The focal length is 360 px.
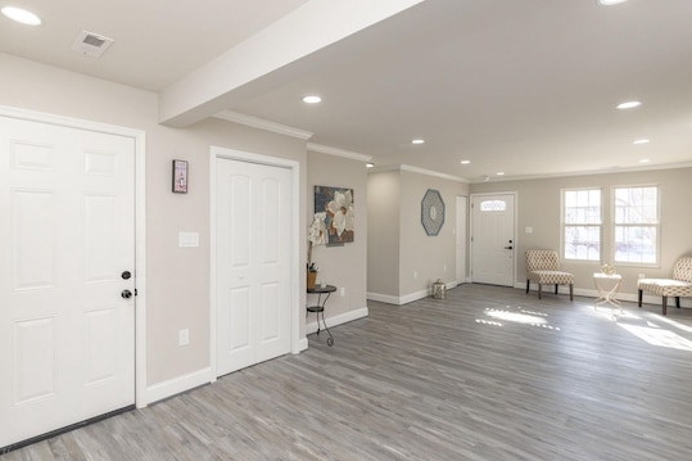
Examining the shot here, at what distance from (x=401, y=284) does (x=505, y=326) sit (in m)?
1.80

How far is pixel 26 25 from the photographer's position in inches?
72.5

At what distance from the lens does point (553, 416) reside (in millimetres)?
2720

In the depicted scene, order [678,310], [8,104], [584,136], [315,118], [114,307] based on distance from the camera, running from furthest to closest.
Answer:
[678,310] → [584,136] → [315,118] → [114,307] → [8,104]

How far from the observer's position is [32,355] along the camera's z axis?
232cm

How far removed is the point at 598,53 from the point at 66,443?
162 inches

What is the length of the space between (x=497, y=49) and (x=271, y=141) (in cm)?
228

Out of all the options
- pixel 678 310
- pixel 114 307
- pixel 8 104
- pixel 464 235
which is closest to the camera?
pixel 8 104

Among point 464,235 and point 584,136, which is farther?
point 464,235

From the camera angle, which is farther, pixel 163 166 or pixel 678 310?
pixel 678 310

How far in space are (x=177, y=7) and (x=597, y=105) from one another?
10.7ft

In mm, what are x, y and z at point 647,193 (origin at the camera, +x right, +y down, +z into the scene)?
(5497, -687, 6623)

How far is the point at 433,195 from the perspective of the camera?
23.6ft

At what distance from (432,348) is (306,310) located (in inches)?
59.8

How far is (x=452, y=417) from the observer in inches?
106

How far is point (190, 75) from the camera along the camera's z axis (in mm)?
2481

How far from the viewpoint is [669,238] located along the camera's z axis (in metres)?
6.37

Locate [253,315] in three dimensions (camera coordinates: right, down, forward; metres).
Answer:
(-0.93, 0.85, 3.62)

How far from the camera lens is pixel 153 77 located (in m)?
2.52

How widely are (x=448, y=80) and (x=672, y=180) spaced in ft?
20.5

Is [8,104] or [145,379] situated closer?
[8,104]

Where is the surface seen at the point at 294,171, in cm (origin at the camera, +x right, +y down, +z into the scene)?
(-57, -65, 391)

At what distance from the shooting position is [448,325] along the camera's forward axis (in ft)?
16.8
